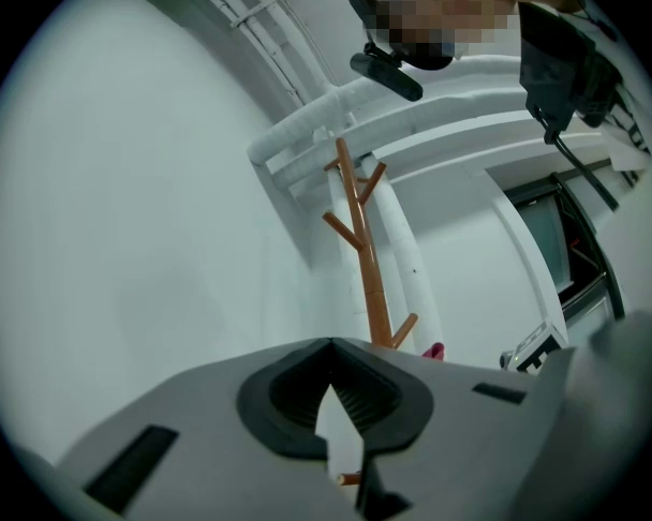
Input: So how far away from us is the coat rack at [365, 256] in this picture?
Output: Estimated at 280 millimetres.
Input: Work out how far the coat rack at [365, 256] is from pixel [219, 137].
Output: That's roughly 729 millimetres.
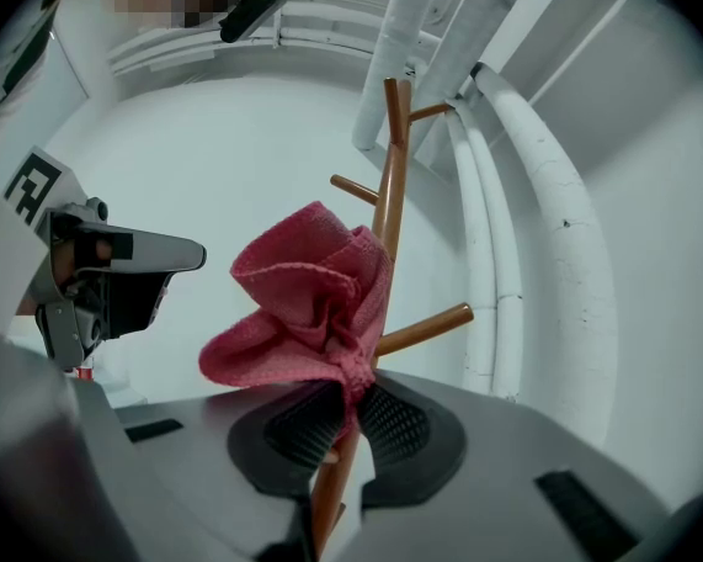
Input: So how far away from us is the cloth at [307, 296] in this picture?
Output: Estimated at 98 millimetres.
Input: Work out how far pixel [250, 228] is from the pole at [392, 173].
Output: That's roughly 513 millimetres.
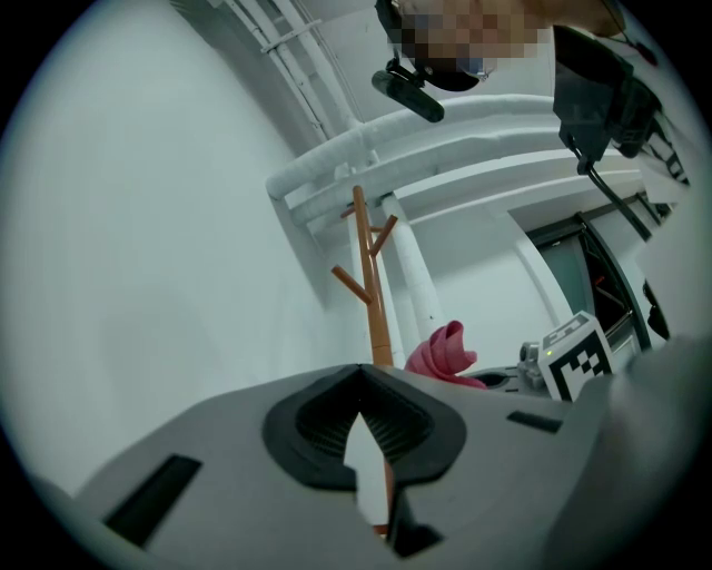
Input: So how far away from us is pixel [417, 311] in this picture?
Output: Estimated at 492 millimetres.
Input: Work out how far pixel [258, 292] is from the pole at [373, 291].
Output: That's roughly 410 millimetres.
